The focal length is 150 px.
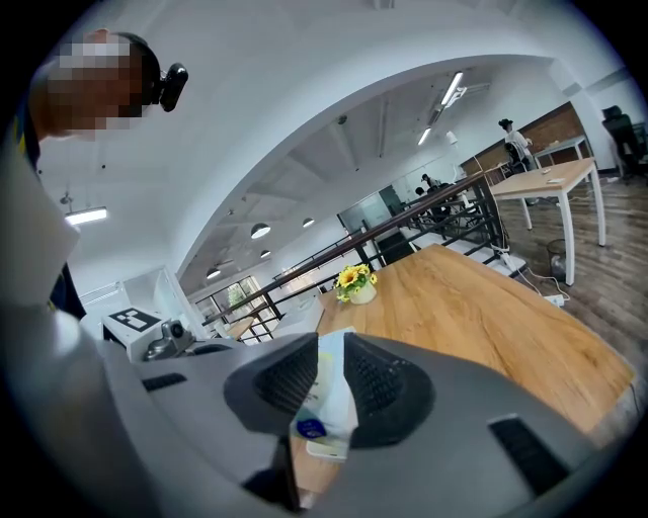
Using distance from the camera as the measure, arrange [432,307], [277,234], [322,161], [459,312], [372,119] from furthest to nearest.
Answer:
[277,234] → [322,161] → [372,119] → [432,307] → [459,312]

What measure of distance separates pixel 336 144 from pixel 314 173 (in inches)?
50.92

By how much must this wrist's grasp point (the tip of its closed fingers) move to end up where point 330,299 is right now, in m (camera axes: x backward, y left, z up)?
(-0.810, -0.005, -0.213)

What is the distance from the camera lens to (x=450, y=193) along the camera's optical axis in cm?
101.9

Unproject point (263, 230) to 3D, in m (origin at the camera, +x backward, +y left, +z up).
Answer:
(-3.371, 1.577, 0.627)

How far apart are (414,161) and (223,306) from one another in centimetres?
917.4

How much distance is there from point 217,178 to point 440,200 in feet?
7.817

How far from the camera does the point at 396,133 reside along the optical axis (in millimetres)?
4050

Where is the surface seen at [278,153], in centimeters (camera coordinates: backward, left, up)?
(-132.2, 52.6, 104.9)

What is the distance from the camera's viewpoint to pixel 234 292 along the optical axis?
17.137ft

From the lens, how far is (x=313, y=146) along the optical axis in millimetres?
3539

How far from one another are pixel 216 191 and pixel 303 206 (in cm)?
499.4

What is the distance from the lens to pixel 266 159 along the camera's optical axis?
51.82 inches

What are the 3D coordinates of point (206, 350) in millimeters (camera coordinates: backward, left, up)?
(-132, 146, -110)

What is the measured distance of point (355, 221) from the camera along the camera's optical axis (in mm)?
6464

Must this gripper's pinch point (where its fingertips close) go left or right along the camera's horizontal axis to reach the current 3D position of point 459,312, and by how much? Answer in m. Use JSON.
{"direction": "right", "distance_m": 0.338}

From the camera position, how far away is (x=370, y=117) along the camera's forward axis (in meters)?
3.102

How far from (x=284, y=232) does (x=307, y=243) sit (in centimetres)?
121.1

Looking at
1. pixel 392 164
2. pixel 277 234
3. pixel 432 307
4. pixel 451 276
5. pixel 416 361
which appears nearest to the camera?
pixel 416 361

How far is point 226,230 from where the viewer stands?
168.14 inches

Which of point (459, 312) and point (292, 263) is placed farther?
point (292, 263)

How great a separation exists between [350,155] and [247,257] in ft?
18.027

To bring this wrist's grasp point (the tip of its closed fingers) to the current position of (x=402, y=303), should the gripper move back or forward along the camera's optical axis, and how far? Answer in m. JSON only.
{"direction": "forward", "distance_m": 0.397}

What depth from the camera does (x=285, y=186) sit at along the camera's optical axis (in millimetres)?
4681

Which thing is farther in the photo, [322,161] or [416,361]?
[322,161]

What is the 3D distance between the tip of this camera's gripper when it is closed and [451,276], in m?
0.563

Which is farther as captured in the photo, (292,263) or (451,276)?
(292,263)
